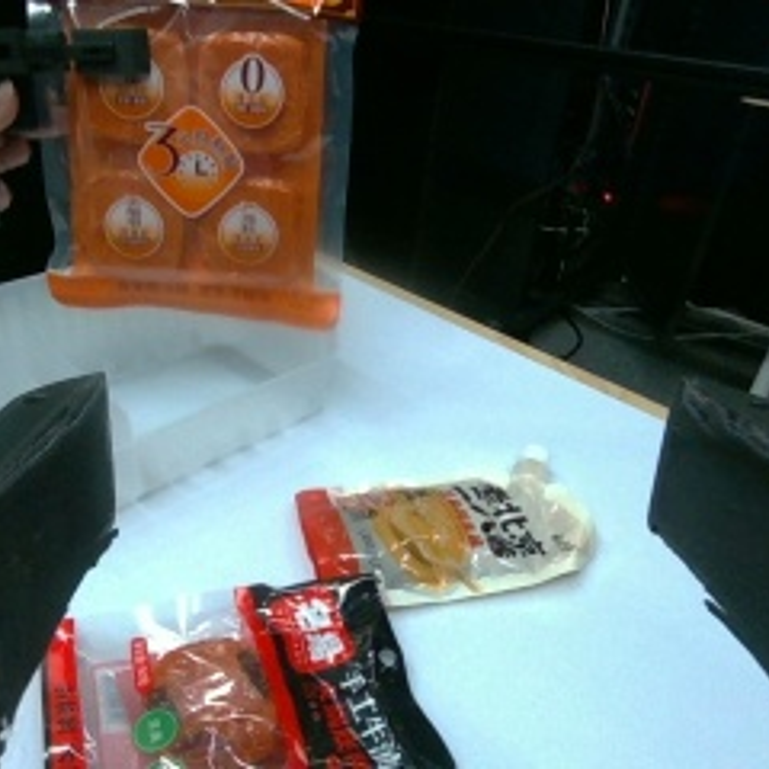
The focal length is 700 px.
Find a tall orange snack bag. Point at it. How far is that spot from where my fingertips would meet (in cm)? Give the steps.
Where the fingertips would meet: at (367, 424), depth: about 11.2 cm
Tall orange snack bag: at (206, 145), depth: about 40.7 cm
Ahead = object depth - fingertip depth = 40.7 - 11.2 = 29.5 cm
Right of the fingertips: about -7.1 cm
Down from the fingertips: about -14.6 cm
Distance = sqrt(ahead^2 + right^2 + down^2) = sqrt(29.5^2 + (-7.1)^2 + (-14.6)^2) = 33.7 cm
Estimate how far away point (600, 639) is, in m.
0.341
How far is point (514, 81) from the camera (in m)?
1.509
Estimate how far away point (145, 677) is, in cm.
28.7
